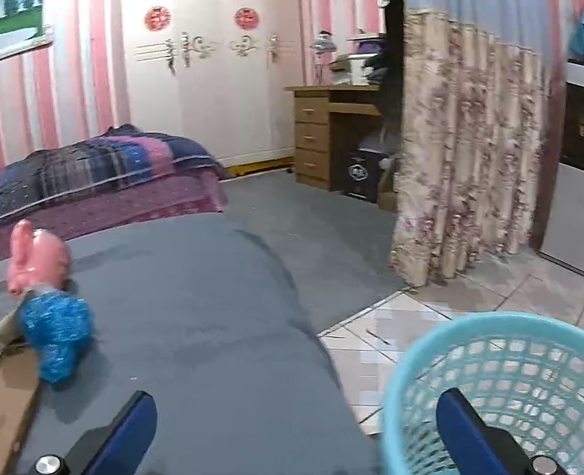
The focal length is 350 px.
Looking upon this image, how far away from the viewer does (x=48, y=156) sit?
1.644 metres

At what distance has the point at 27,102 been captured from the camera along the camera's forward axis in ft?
7.252

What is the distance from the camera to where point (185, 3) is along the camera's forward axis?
224.0 cm

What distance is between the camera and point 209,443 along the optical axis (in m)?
0.183

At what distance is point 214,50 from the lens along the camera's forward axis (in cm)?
251.5

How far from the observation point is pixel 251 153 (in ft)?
9.810

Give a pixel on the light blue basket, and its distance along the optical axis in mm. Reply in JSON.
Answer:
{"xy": [528, 430], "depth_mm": 273}

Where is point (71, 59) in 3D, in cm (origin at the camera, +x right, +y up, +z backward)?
(-187.2, 162.5, -232.5)

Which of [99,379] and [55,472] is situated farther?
[99,379]

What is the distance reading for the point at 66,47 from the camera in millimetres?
2253

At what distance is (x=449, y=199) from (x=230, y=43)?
232.8cm

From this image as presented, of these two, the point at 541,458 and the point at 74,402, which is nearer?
the point at 541,458

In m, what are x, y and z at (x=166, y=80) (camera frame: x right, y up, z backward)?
(-0.936, 1.223, -2.380)

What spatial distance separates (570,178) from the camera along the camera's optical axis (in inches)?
49.90

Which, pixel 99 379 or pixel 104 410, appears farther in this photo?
pixel 99 379

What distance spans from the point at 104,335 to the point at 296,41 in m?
3.253

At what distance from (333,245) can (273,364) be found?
4.555ft

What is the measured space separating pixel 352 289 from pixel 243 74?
7.316 feet
